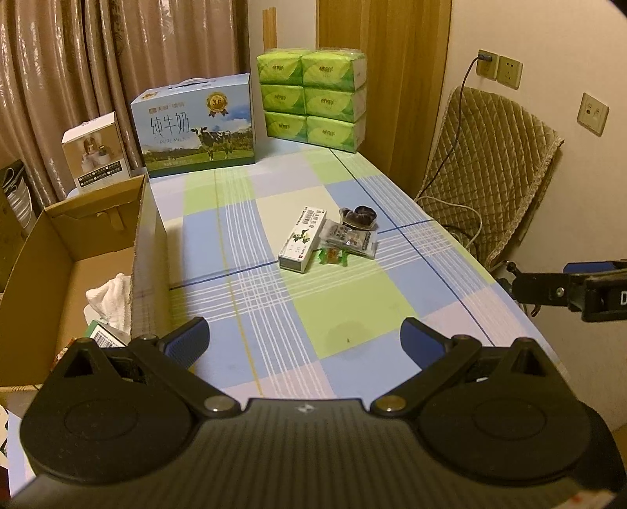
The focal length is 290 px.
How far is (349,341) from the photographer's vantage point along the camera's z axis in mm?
345

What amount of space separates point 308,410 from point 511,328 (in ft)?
1.370

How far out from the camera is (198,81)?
1.859 feet

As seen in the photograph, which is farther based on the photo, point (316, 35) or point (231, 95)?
point (316, 35)

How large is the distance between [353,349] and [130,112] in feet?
4.998

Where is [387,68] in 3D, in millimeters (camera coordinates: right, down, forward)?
(253, -555, 756)

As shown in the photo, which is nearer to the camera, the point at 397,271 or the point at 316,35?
the point at 397,271

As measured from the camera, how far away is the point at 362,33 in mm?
653

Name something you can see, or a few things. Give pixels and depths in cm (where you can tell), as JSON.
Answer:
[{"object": "green-wrapped candy", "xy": [333, 257], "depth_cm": 44.1}, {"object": "white cloth", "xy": [109, 299], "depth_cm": 30.1}, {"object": "clear packet", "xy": [349, 239]}, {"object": "open cardboard box", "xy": [58, 282], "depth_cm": 36.1}, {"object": "checked table", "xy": [274, 298], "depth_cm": 39.7}, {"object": "white box", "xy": [303, 244], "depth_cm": 43.4}]

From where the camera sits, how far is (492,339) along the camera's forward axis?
328 mm

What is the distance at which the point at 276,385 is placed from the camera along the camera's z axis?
303 mm

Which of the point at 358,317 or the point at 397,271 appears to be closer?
the point at 358,317

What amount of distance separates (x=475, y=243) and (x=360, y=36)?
2.435 ft

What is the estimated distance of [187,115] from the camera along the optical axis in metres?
0.561

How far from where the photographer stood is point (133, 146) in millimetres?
1220

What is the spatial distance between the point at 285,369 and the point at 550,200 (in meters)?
0.857

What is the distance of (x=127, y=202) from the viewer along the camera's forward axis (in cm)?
40.8

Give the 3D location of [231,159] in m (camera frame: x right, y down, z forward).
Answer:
(-0.176, -0.210, 0.656)
